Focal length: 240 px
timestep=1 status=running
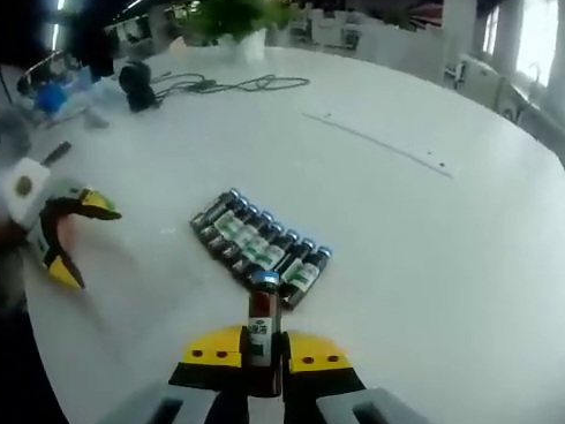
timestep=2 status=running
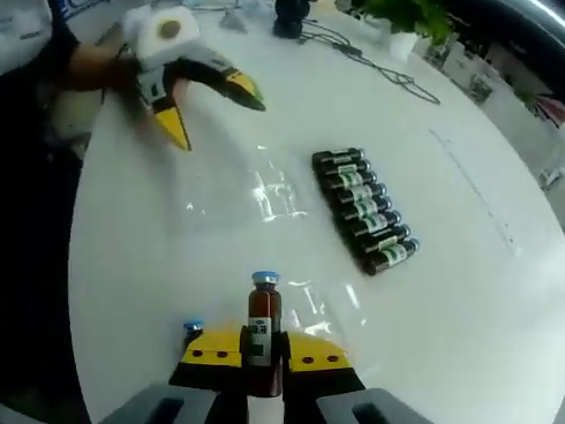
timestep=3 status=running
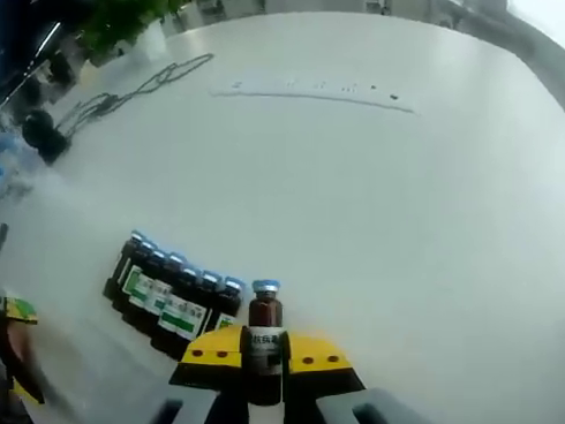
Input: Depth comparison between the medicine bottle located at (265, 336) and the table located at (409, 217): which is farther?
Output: The table is farther.
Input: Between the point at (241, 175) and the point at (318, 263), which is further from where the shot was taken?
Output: The point at (241, 175) is deeper.
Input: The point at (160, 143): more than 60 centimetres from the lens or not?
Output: no
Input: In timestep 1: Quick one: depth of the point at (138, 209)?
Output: The point at (138, 209) sits about 28.9 centimetres away.
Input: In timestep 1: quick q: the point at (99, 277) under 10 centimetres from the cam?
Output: no
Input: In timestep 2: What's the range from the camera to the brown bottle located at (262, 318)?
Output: It's about 10.7 centimetres away.
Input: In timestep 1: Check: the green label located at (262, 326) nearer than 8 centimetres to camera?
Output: no
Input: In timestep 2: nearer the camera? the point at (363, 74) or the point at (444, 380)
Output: the point at (444, 380)
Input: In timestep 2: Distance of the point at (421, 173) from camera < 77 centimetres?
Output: yes
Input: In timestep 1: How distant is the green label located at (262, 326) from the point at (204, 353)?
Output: They're about 3.5 centimetres apart.
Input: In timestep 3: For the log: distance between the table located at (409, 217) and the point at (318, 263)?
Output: 8.2 centimetres
